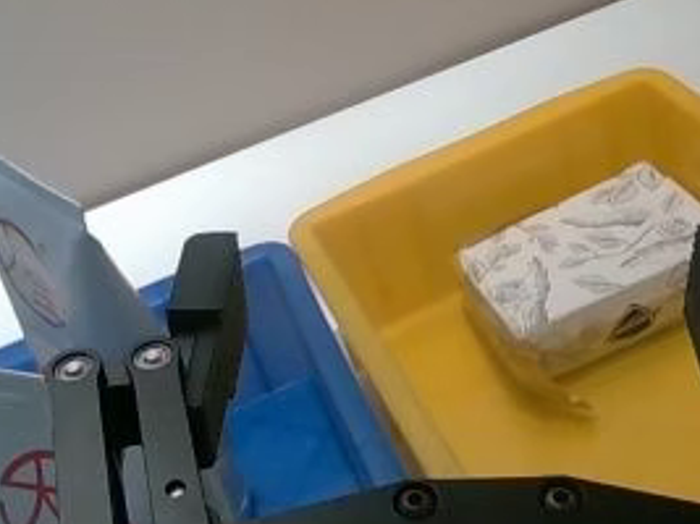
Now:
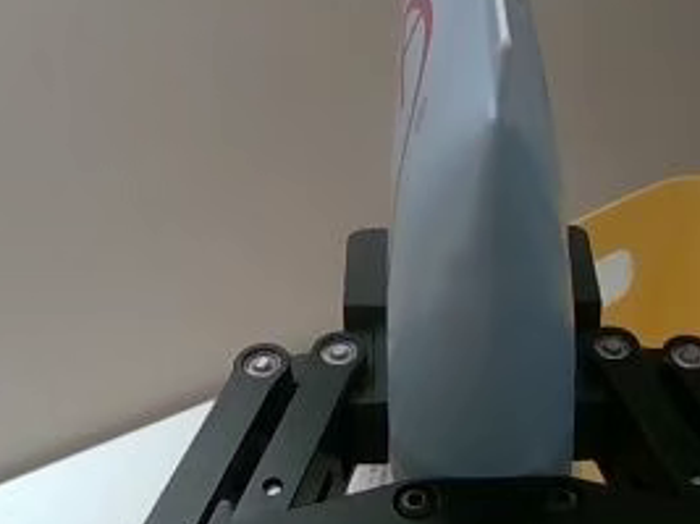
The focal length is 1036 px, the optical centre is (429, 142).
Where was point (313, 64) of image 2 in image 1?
out of view
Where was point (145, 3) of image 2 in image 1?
out of view
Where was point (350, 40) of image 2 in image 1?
out of view
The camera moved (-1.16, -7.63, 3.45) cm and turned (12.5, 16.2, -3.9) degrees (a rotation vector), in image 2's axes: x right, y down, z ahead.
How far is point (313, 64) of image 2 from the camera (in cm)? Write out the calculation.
Same point in image 1: out of view, so can't triangulate
Depth by eye ≈ 59.3 cm
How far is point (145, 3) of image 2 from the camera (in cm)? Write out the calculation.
Same point in image 1: out of view, so can't triangulate
Depth by eye ≈ 51.5 cm
